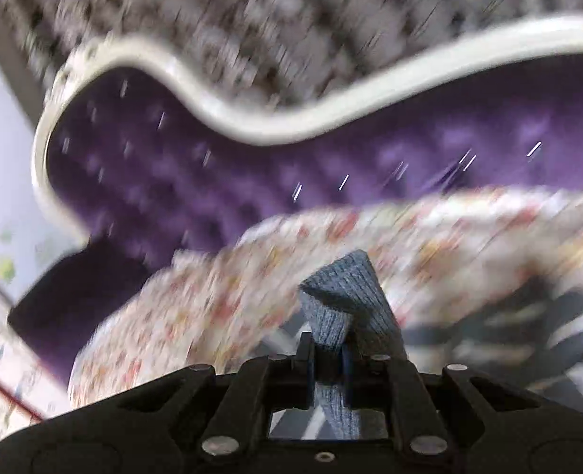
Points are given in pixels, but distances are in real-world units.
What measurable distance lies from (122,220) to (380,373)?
0.78m

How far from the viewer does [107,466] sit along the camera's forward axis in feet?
0.15

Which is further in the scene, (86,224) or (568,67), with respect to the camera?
(86,224)

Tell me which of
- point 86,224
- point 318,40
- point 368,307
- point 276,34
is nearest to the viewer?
point 368,307

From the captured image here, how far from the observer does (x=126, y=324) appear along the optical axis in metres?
0.65

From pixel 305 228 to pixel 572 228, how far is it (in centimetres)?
39.5

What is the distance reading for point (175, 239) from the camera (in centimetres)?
76.0

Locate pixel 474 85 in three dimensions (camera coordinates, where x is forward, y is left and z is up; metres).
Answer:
(0.360, -0.215, 0.188)

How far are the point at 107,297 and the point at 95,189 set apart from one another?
0.24 m

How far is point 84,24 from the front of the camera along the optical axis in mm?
634

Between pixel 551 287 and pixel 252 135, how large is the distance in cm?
52.4

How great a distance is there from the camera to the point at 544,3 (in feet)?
0.89

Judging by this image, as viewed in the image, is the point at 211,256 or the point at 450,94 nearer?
the point at 450,94

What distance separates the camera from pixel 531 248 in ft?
0.99

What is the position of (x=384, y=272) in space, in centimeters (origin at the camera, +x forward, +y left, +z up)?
(39.7, -10.7, -4.1)

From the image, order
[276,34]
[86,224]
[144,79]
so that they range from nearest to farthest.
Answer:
[276,34] → [144,79] → [86,224]

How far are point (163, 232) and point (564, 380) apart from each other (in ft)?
2.48

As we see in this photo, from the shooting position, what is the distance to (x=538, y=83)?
0.999 feet

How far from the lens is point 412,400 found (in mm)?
68

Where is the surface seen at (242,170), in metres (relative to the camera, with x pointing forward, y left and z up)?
(0.643, 0.090, 0.122)

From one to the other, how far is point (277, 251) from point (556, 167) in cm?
42.6

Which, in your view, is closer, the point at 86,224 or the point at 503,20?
the point at 503,20

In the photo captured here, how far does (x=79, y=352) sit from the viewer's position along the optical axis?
0.64m
